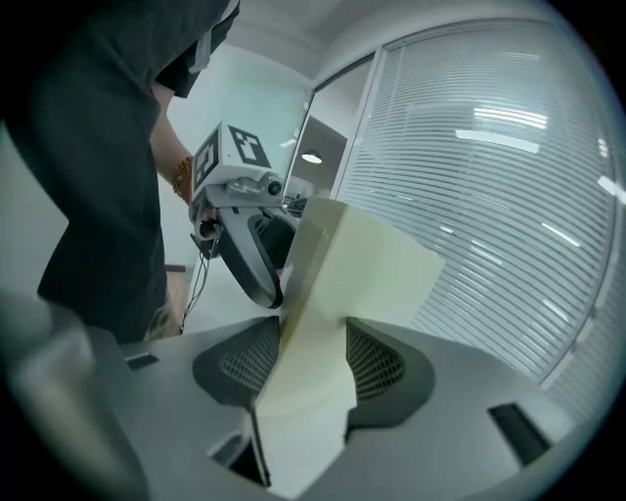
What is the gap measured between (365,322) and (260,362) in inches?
3.11

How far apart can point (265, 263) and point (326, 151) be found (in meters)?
2.025

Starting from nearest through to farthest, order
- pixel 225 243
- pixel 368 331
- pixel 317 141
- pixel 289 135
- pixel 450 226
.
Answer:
pixel 368 331 < pixel 225 243 < pixel 450 226 < pixel 289 135 < pixel 317 141

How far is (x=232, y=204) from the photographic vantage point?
0.403ft

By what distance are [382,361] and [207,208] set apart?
0.612ft

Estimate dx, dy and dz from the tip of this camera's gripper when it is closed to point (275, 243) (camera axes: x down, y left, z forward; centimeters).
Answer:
(-5.8, 4.0, 7.0)

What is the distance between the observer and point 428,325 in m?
0.383

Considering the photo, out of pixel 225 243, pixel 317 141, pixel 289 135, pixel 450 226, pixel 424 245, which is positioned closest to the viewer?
pixel 225 243

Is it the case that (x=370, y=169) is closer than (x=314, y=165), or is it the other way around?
(x=370, y=169)

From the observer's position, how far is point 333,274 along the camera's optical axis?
95mm

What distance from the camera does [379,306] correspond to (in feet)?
0.318

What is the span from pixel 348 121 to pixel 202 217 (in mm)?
2372

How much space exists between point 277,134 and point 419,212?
5.070ft

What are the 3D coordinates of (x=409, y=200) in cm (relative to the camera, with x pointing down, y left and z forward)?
(-17.9, -36.1, 49.0)

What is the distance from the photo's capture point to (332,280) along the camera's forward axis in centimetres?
9.8

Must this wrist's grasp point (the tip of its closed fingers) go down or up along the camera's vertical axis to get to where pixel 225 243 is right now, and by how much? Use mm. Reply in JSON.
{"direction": "up", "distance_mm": 57}

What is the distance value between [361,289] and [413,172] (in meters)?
0.603

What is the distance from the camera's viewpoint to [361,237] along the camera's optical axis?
8.0 centimetres

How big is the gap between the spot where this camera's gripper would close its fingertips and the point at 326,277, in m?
0.038

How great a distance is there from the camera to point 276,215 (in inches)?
6.57

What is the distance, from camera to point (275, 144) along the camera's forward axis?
4.379ft

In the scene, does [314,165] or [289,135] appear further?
[314,165]

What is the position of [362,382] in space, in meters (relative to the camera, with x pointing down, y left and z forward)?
(0.097, -0.035, 0.082)

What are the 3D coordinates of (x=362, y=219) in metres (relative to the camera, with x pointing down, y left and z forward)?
(-0.015, -0.026, 0.078)

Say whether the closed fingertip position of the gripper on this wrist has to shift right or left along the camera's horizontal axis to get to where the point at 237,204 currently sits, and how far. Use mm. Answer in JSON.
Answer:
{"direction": "left", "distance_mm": 64}

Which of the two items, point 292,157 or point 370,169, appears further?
point 292,157

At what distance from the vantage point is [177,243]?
1.262 m
